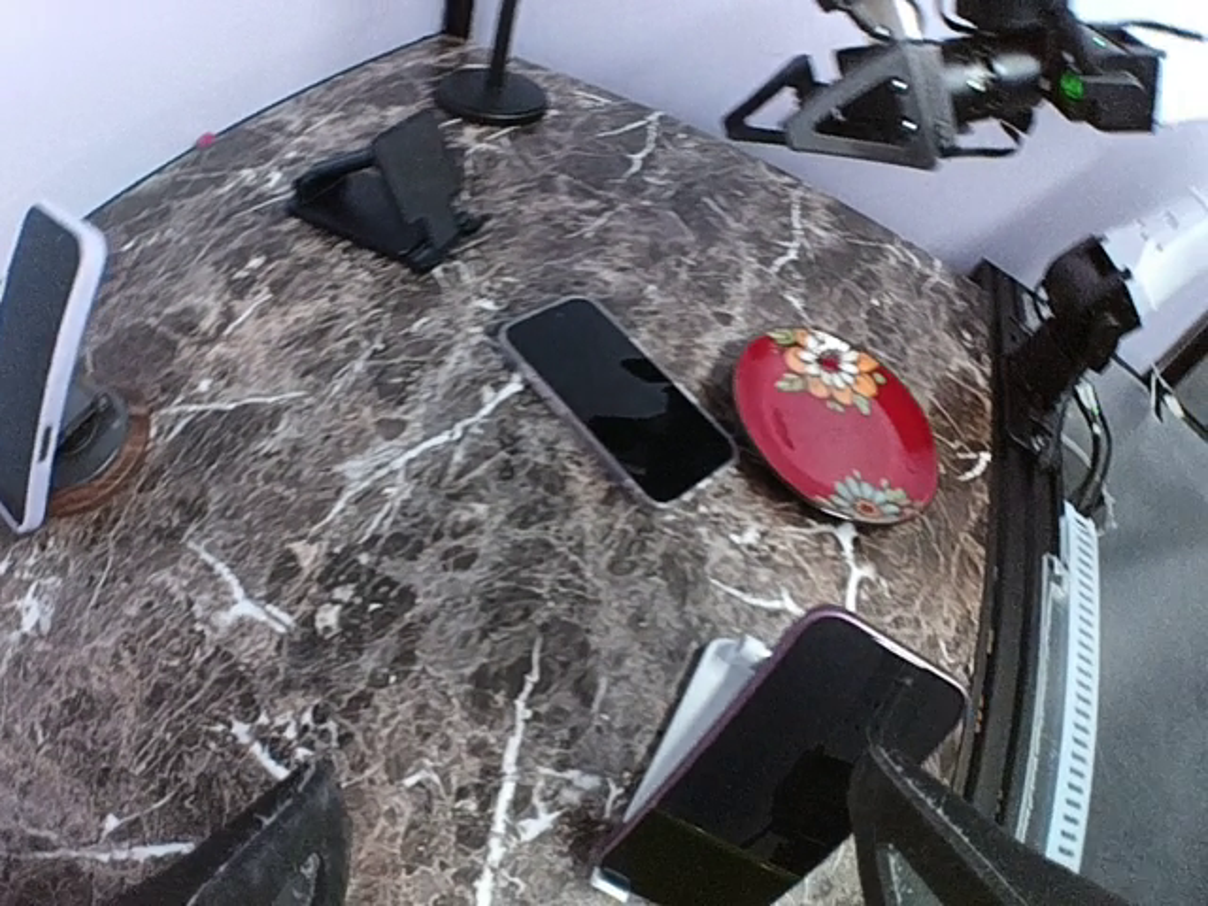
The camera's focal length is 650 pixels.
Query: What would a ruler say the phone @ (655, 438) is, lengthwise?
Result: 5.8 in
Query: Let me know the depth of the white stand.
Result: 11.9 in
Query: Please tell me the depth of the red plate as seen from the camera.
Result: 16.0 in
